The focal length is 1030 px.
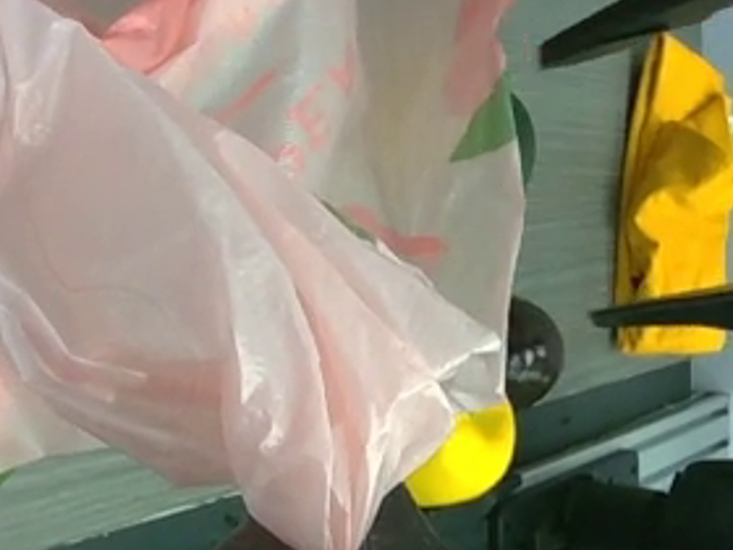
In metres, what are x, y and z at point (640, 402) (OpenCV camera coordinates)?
(0.222, 0.104, 0.834)

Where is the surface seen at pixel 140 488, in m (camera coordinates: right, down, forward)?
(-0.094, 0.089, 0.422)

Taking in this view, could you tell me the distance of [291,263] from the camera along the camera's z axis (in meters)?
0.085

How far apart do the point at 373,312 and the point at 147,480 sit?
0.362 metres

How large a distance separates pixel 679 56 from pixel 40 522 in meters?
0.604

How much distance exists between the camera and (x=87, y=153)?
3.31 inches

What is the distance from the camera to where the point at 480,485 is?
47.9cm

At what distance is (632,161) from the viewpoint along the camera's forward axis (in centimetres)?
76.8

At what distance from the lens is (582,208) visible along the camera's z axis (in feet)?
2.372

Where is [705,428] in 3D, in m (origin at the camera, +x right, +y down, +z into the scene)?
(0.303, 0.137, 0.914)

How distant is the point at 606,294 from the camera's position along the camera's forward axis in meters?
0.756

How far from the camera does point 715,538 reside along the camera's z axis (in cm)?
59.3

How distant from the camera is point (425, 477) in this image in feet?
1.532

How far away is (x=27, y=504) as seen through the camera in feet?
1.249

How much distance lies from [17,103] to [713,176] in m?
0.715
